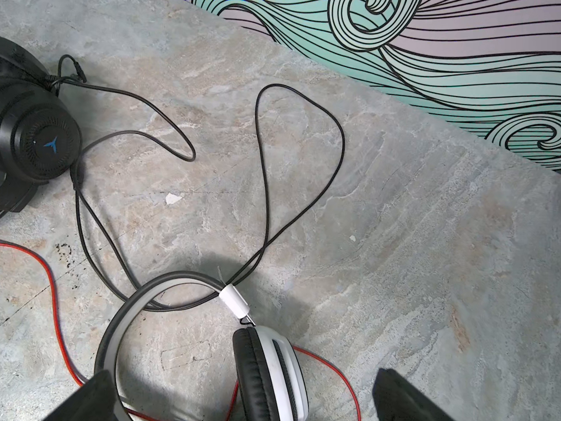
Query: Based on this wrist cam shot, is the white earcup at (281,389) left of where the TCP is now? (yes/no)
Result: No.
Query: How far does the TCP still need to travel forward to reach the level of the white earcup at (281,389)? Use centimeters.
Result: 7.5
